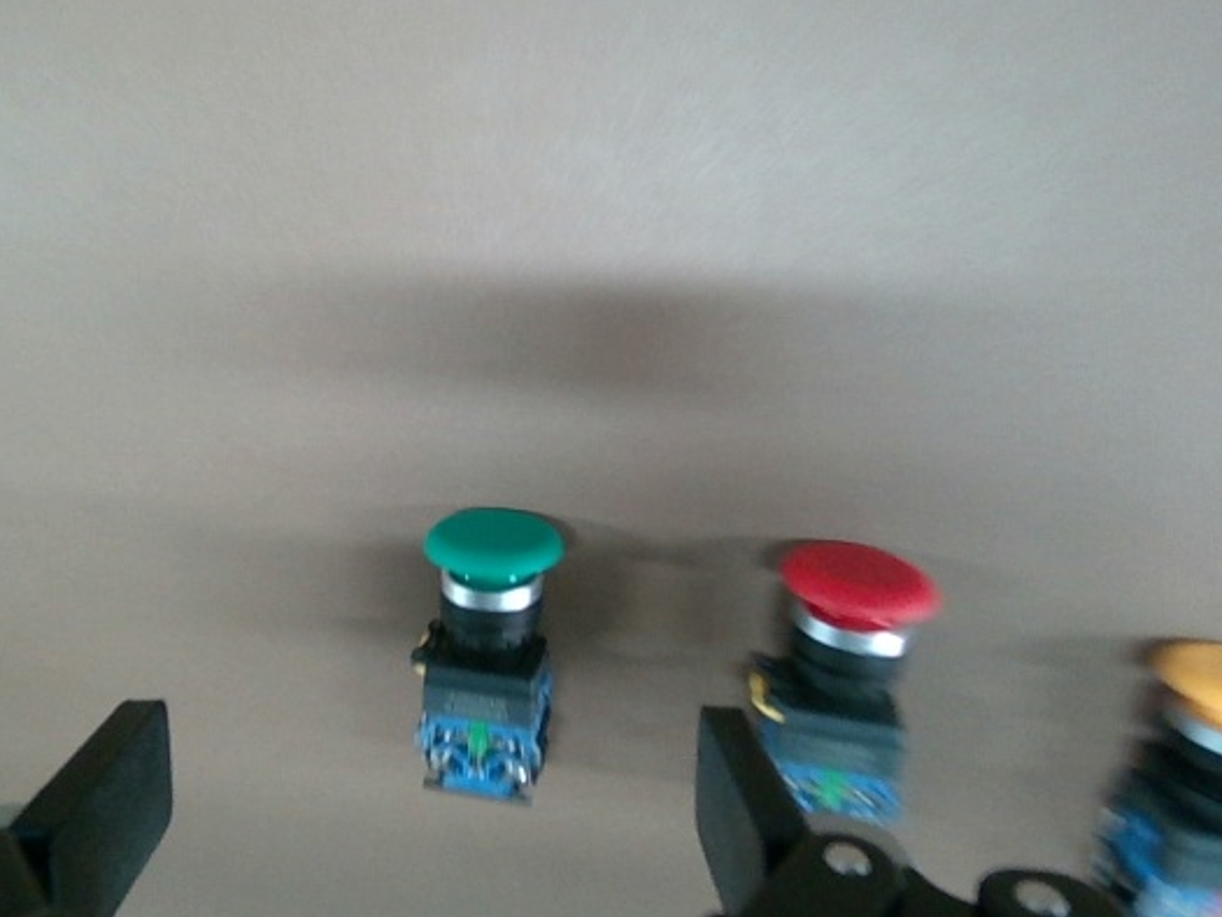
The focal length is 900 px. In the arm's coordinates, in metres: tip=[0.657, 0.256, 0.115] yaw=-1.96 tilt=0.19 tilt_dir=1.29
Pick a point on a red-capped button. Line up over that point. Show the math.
Red-capped button: pixel (846, 666)
Where the gripper would land: (515, 583)
Error right in the image ≈ 0.086 m
Error up in the image ≈ -0.021 m
Image right, in the arm's axes = (cos(yaw), sin(yaw)) = (cos(-1.96), sin(-1.96)) = (-0.379, -0.925)
Image up, in the arm's axes = (-sin(yaw), cos(yaw)) = (0.925, -0.379)
Move = error right × image right + error up × image up = 0.086 × (-0.379, -0.925) + (-0.021) × (0.925, -0.379) = (-0.052, -0.072) m
Goal = tip + move = (0.657, 0.256) + (-0.052, -0.072) = (0.605, 0.184) m
Length of the move = √((-0.052)² + (-0.072)²) = 0.089 m
Lined up before moving (within 0.02 m)? 0.089 ≥ 0.02, so no
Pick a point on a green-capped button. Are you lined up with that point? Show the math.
Green-capped button: pixel (492, 641)
Where the gripper would land: (515, 583)
Error right in the image ≈ -0.007 m
Error up in the image ≈ -0.019 m
Image right, in the arm's axes = (cos(yaw), sin(yaw)) = (cos(-1.96), sin(-1.96)) = (-0.379, -0.925)
Image up, in the arm's axes = (-sin(yaw), cos(yaw)) = (0.925, -0.379)
Move = error right × image right + error up × image up = -0.007 × (-0.379, -0.925) + (-0.019) × (0.925, -0.379) = (-0.015, 0.014) m
Goal = tip + move = (0.657, 0.256) + (-0.015, 0.014) = (0.642, 0.270) m
Length of the move = √((-0.015)² + 0.014²) = 0.021 m
Lined up (within 0.02 m)? 0.021 ≥ 0.02, so no
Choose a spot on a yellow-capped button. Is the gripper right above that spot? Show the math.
Yellow-capped button: pixel (1183, 769)
Where the gripper would land: (515, 583)
Error right in the image ≈ 0.175 m
Error up in the image ≈ -0.049 m
Image right, in the arm's axes = (cos(yaw), sin(yaw)) = (cos(-1.96), sin(-1.96)) = (-0.379, -0.925)
Image up, in the arm's axes = (-sin(yaw), cos(yaw)) = (0.925, -0.379)
Move = error right × image right + error up × image up = 0.175 × (-0.379, -0.925) + (-0.049) × (0.925, -0.379) = (-0.112, -0.143) m
Goal = tip + move = (0.657, 0.256) + (-0.112, -0.143) = (0.545, 0.113) m
Length of the move = √((-0.112)² + (-0.143)²) = 0.182 m
Lined up (within 0.02 m)? 0.182 ≥ 0.02, so no
